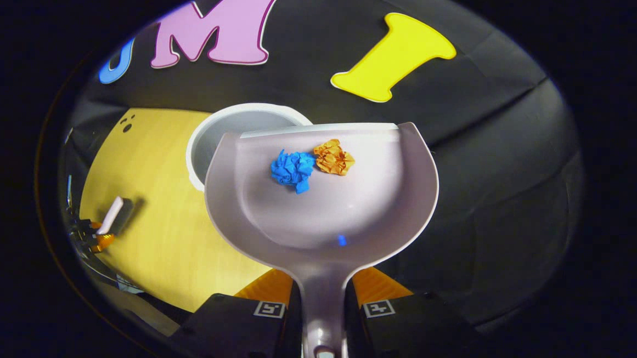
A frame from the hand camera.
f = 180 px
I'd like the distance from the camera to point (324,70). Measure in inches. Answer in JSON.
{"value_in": 13.2}
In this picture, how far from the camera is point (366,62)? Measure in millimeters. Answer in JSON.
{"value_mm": 288}
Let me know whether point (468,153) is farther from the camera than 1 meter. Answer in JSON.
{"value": false}
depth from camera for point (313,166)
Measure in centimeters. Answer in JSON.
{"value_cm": 17.8}
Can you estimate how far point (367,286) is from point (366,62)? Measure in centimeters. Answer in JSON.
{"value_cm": 41.8}
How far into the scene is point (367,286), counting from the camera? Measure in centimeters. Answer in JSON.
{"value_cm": 8.7}
